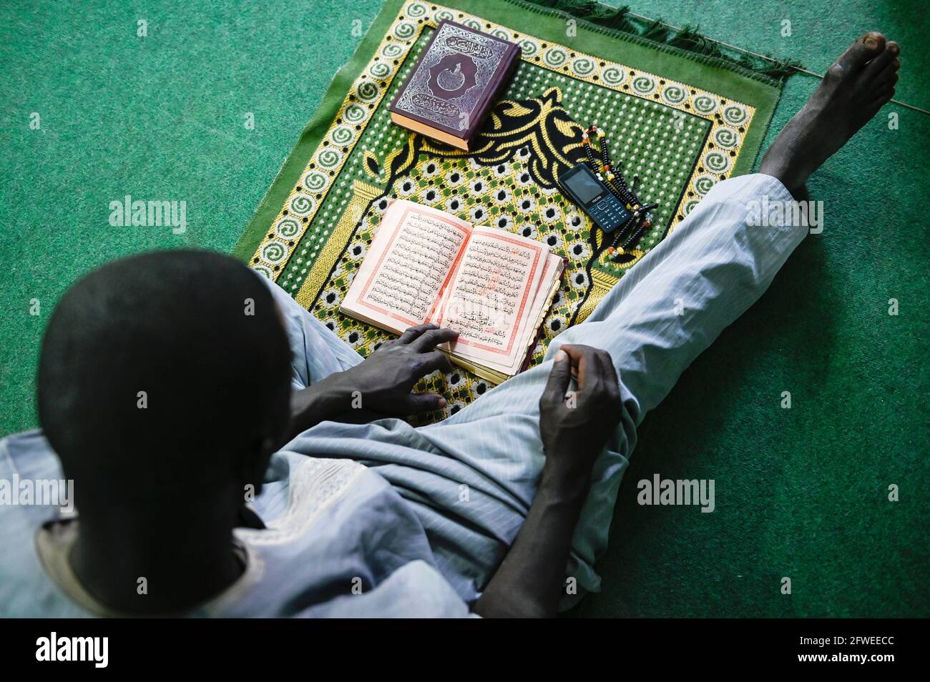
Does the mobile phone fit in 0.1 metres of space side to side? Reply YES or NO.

YES

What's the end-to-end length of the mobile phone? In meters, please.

The span of the mobile phone along its longest direction is 0.11 metres.

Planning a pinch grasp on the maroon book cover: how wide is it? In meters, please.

The maroon book cover is roughly 0.14 metres across.

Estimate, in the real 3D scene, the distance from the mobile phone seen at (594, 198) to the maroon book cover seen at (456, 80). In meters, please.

The mobile phone seen at (594, 198) and the maroon book cover seen at (456, 80) sit about 0.28 metres from each other.

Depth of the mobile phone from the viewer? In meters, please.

The distance from the camera to the mobile phone is 1.52 metres.

